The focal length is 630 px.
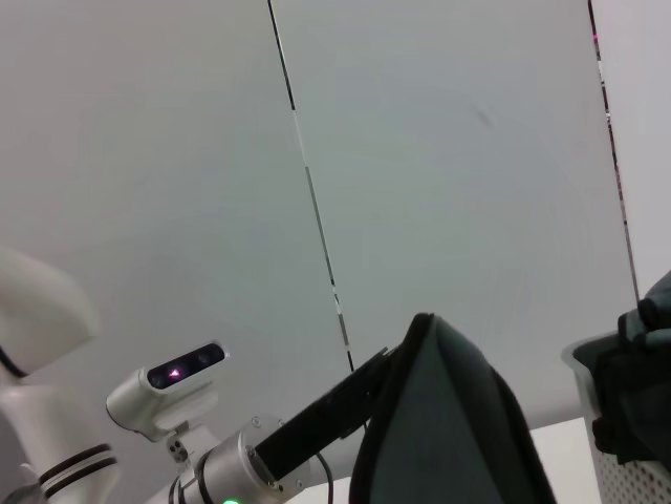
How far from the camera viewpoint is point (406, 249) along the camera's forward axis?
0.813 m

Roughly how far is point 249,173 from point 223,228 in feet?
0.243

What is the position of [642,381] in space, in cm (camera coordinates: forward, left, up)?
(44.2, -20.6, -8.8)

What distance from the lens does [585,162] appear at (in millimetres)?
819

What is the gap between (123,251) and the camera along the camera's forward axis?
772 millimetres

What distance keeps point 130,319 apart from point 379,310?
31.0cm

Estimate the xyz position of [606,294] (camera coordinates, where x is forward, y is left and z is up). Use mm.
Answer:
(841, -347, -53)

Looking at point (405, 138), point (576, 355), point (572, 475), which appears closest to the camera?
point (576, 355)

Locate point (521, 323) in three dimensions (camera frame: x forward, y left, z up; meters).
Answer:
(0.836, -0.235, -0.092)

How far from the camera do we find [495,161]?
81.1cm

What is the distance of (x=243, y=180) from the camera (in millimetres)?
780

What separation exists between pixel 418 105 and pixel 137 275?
0.405 m

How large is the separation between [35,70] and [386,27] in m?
0.414

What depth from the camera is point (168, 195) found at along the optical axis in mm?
771

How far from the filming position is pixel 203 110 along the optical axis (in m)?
0.766

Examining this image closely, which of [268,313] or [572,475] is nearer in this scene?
[572,475]

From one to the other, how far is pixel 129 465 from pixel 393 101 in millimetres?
558

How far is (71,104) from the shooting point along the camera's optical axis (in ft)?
2.450

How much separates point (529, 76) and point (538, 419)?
0.446 m

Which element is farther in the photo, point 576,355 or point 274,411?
point 274,411

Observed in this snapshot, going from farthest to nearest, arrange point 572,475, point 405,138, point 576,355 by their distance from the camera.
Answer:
point 405,138
point 572,475
point 576,355

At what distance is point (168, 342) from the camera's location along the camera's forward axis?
31.25 inches

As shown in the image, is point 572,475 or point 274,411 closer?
point 572,475
